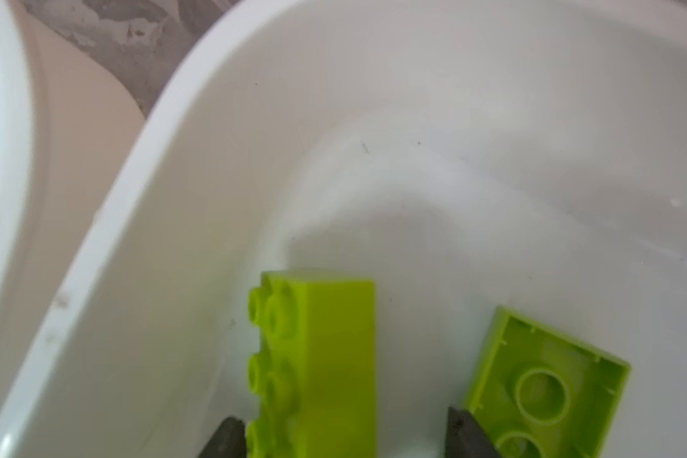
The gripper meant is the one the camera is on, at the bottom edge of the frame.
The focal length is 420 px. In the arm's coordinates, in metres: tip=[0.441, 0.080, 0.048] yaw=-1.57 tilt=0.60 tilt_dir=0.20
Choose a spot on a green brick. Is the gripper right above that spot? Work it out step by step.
Green brick: at (333, 351)
Where the gripper would land: (351, 434)
Gap right in the image ≈ -0.004 m
Gap up in the image ≈ 0.018 m
Image right, in the arm's axes = (cos(yaw), sin(yaw)) = (cos(-1.57), sin(-1.57)) = (0.001, -1.000)
Image up, in the arm's axes = (-sin(yaw), cos(yaw)) = (1.000, 0.001)
Move = gap right × image right + gap up × image up = -0.004 × (0.001, -1.000) + 0.018 × (1.000, 0.001) = (0.018, 0.004) m
Target = tip + move = (0.441, 0.080) + (0.018, 0.004) = (0.459, 0.084) m
Distance to move = √(0.018² + 0.004²) = 0.018 m
Lined up (within 0.02 m)? 0.018 < 0.02, so yes
